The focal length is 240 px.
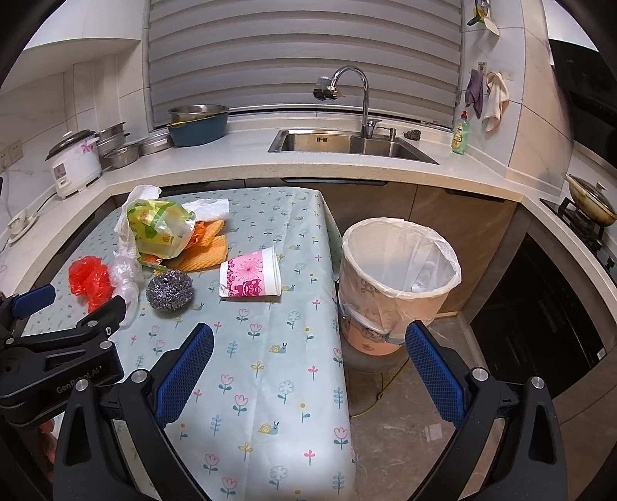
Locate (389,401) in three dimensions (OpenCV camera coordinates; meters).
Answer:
(0.339, 0.605, 0.850)

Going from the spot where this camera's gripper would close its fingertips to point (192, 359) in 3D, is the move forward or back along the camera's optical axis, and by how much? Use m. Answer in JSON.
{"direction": "back", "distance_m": 0.042}

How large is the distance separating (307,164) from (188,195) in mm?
348

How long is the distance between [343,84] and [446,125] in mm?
629

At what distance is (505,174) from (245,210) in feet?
3.362

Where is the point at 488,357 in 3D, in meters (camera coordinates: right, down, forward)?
(0.863, 0.478, 0.849)

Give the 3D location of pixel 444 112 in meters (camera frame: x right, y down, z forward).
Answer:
(0.746, -0.814, 0.989)

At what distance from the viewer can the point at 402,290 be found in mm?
609

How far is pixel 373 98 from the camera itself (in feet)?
3.202

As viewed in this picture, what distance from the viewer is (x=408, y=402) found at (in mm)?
838

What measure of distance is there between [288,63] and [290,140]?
1.365 ft

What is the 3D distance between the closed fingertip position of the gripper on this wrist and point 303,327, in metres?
0.174

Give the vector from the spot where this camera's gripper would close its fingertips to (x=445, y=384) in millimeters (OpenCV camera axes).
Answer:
(49, 10, -60)

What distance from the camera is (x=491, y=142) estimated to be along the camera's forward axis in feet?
2.524

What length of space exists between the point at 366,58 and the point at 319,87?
418 millimetres

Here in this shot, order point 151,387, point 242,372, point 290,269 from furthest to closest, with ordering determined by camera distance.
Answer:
point 290,269, point 242,372, point 151,387

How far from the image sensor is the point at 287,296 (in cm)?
33.4

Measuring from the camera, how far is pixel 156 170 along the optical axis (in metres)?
0.619

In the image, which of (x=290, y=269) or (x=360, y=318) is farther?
(x=360, y=318)

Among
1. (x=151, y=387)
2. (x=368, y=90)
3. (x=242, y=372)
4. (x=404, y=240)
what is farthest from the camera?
(x=368, y=90)

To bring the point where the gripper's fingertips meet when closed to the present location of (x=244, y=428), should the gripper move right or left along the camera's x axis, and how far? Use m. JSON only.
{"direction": "left", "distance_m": 0.068}

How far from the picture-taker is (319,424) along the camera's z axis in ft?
0.660

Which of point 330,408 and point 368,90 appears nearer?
point 330,408

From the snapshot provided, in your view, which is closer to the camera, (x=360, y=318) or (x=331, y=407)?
(x=331, y=407)

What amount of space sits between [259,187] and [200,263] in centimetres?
33.3

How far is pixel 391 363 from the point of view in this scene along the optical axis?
551 millimetres

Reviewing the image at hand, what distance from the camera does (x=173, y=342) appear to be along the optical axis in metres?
0.266
